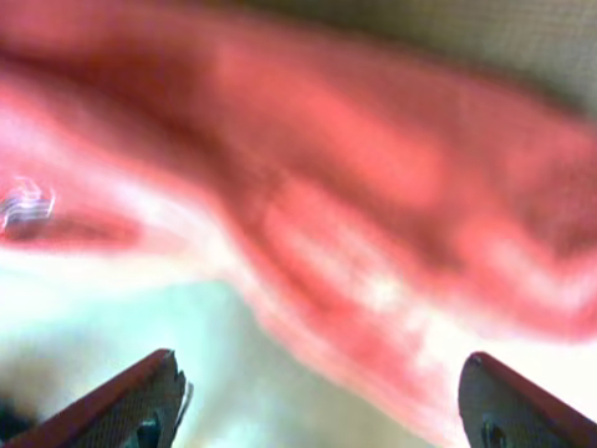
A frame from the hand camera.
The distance from the camera to the spot at column 169, row 387 is 91 mm.
The spot at column 169, row 396 is at a depth of 91 mm.
The depth of the spot at column 501, row 410 is 73 mm.
